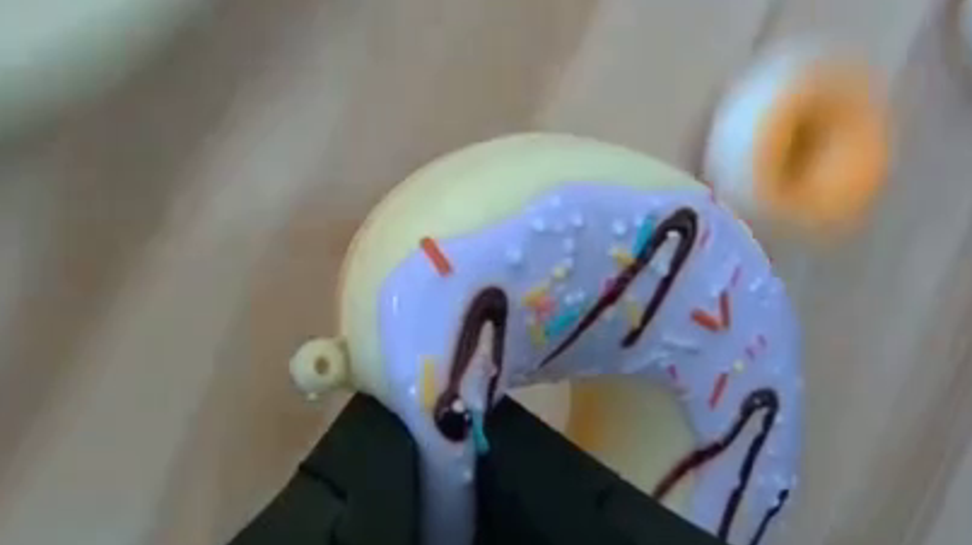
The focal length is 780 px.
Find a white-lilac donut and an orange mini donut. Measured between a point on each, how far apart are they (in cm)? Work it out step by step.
White-lilac donut: pixel (555, 266), depth ≈ 9.8 cm
Orange mini donut: pixel (797, 155), depth ≈ 20.3 cm
Difference across the image ≈ 9.3 cm
Depth difference = 20.3 − 9.8 = 10.5 cm
Straight-line distance = √(difference across the image² + depth difference²) = √(9.3² + 10.5²) = 14.0 cm
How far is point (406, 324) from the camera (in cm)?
9.0
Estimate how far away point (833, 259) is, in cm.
23.1
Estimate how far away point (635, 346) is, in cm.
10.7
